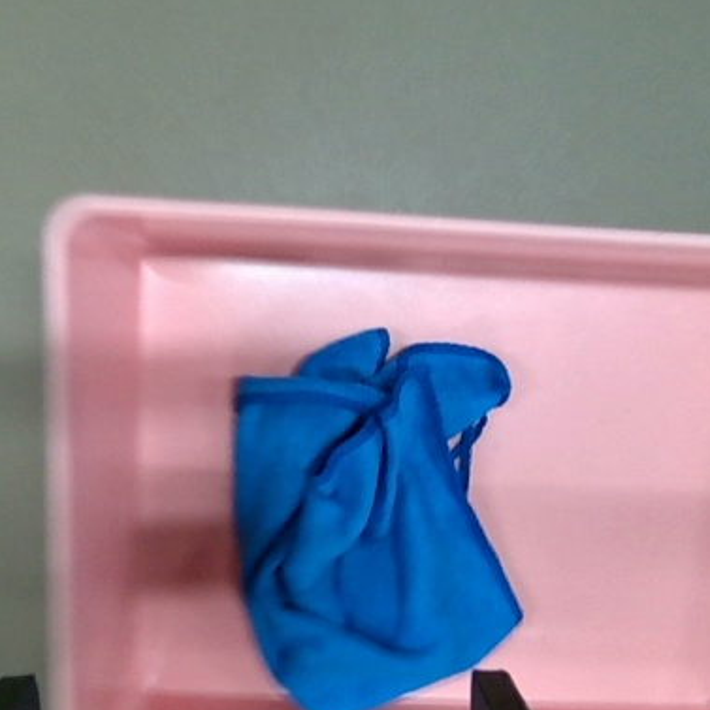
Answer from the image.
The distance from the camera to the rag is 326 millimeters.
The breadth of the rag is about 112 millimeters.
The longest visible dimension of the rag is 172 millimeters.
